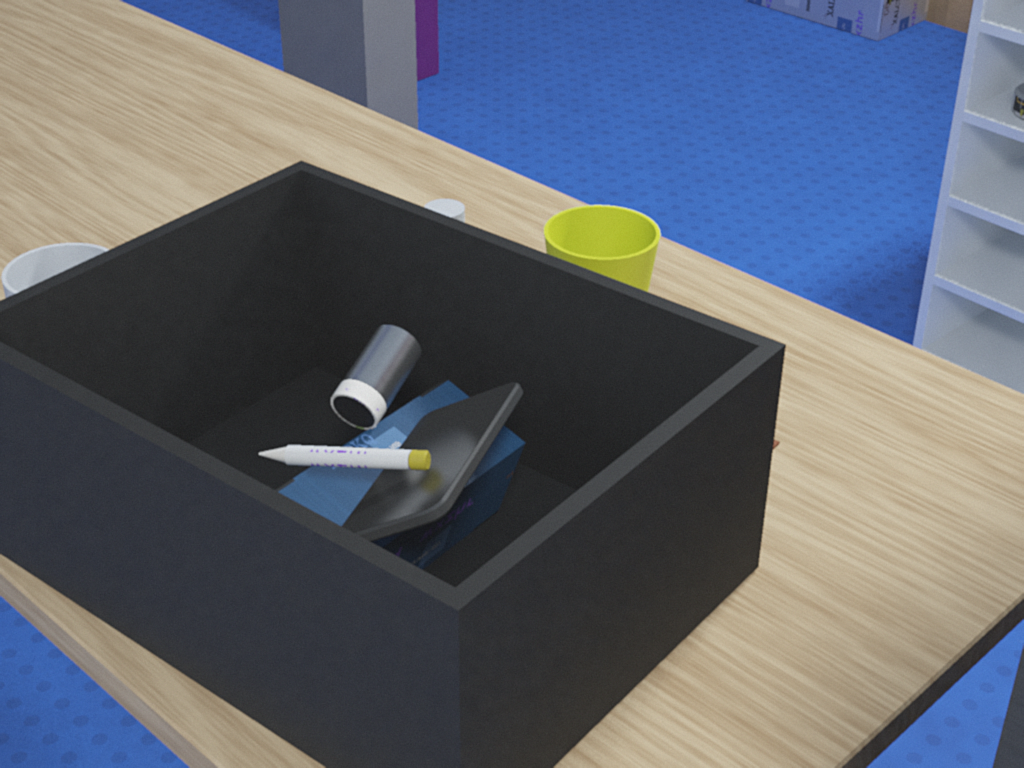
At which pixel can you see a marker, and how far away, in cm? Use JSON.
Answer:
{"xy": [352, 457], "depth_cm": 88.8}

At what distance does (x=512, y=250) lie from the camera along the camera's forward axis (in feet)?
3.30

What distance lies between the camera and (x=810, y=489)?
42.43 inches

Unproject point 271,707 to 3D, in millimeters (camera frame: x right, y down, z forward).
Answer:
(-135, 181, 867)

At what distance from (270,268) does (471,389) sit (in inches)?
6.74

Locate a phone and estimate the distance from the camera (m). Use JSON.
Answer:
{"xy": [447, 472], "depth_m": 0.863}

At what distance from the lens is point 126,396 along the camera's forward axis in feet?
3.43

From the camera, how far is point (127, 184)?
4.825 ft

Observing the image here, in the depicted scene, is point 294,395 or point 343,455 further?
point 294,395

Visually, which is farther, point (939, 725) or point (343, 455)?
point (939, 725)

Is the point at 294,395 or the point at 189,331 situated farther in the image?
the point at 294,395

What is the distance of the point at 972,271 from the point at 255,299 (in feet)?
4.97

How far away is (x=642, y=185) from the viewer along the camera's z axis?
9.551ft

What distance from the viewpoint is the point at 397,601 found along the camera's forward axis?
741 mm

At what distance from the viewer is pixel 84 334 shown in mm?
995

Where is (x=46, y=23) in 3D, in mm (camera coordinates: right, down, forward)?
(-550, -426, 1828)

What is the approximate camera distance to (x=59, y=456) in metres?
0.90

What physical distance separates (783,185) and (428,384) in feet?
6.31

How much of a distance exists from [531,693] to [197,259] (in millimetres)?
415
